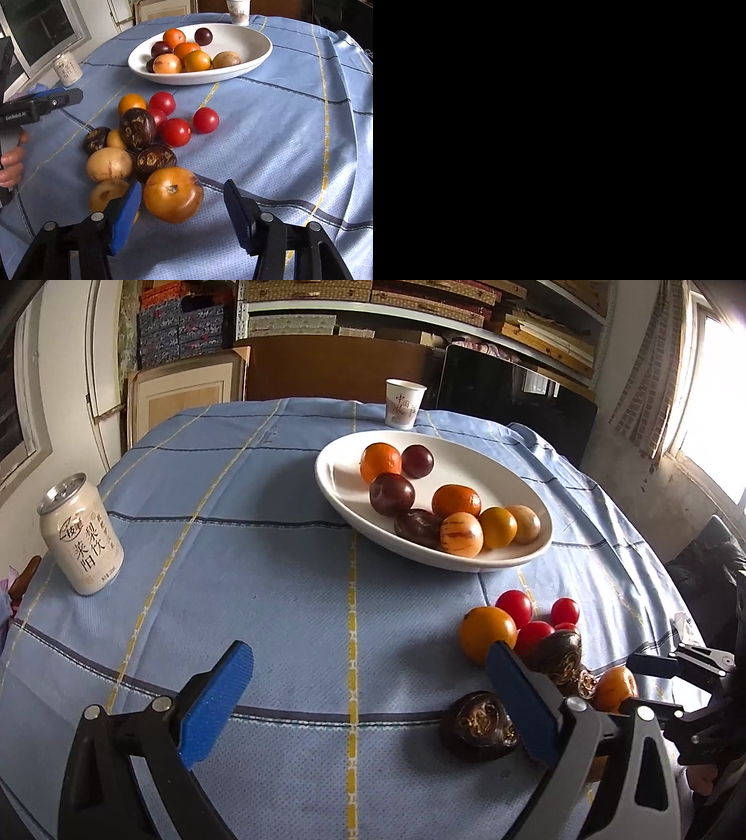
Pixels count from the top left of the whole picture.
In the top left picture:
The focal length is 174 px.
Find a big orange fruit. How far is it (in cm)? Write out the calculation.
Pixel: (173, 194)
Opposite edges: (146, 183), (201, 205)
Span in the image = sqrt((201 - 146)**2 + (205 - 183)**2) = 59 px
Real span ~ 4.3 cm
Distance = focal length * real span / span in the image = 174 * 4.3 / 59 = 12.7 cm
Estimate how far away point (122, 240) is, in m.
0.071
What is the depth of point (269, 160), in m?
0.147
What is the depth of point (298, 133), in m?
0.157
